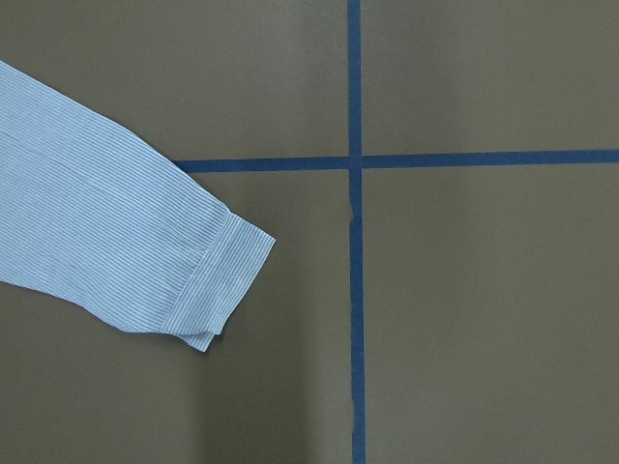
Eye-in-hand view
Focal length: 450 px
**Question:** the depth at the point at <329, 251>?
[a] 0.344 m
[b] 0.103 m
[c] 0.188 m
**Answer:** a

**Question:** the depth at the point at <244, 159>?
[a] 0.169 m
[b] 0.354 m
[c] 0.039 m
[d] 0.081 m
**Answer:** b

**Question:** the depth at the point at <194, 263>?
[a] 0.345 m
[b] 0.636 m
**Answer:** a

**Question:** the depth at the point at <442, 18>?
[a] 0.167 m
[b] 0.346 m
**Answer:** b

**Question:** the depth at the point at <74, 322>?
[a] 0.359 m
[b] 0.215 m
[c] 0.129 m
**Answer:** a

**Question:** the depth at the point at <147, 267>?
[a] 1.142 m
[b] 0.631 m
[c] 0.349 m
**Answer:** c

